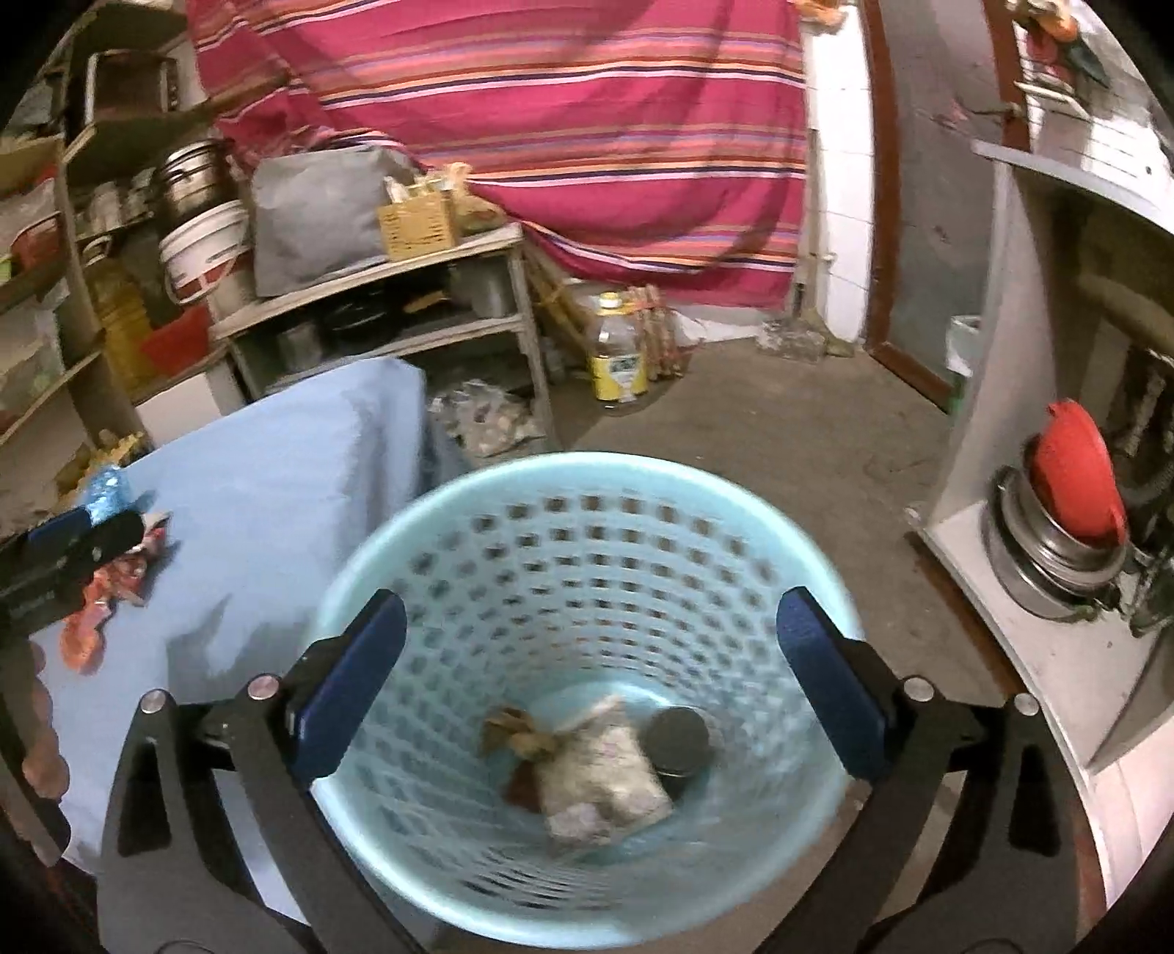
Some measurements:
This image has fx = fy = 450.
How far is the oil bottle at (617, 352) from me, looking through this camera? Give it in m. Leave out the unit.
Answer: 1.208
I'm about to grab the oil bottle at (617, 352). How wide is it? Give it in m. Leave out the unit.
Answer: 0.145
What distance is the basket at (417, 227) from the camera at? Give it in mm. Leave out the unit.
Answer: 814
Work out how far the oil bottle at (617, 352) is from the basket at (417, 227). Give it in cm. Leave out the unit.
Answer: 62.1
